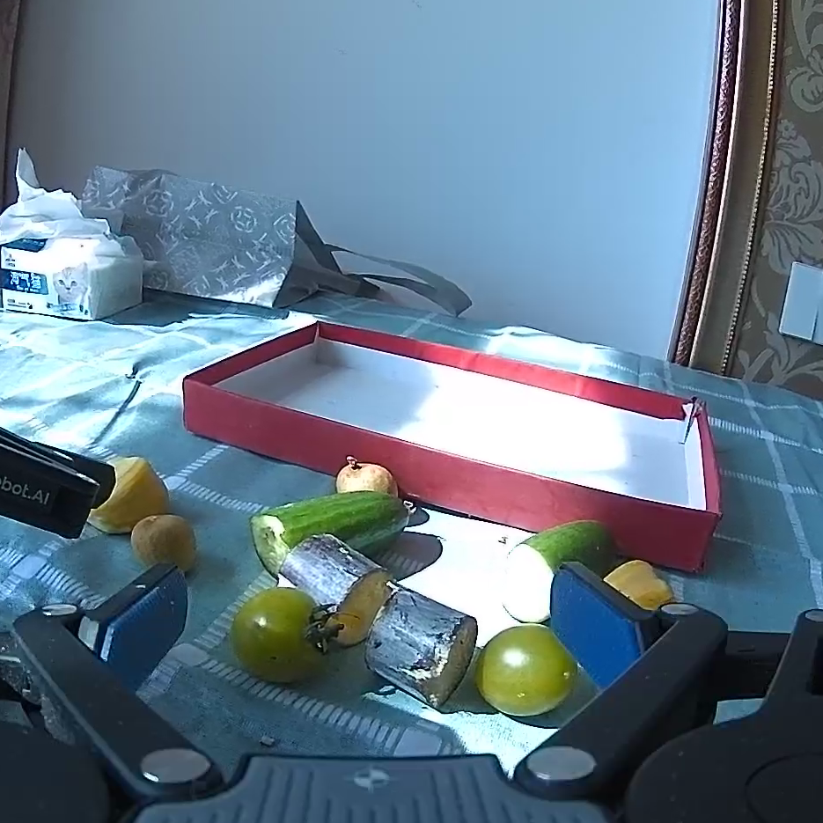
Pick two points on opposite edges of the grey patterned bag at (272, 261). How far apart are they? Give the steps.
Physical span: about 11.1 cm
Edges: (264, 305), (285, 199)
Apparent span = sqrt((285 - 264)^2 + (305 - 199)^2) = 108 px
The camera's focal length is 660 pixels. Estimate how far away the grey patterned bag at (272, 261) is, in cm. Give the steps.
Depth = focal length * physical span / apparent span = 660 * 11.1 / 108 = 67.8 cm
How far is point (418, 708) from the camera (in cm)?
21.4
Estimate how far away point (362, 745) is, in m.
0.196
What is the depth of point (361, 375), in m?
0.513
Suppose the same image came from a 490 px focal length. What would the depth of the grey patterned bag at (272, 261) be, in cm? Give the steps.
Depth = focal length * physical span / apparent span = 490 * 11.1 / 108 = 50.4 cm
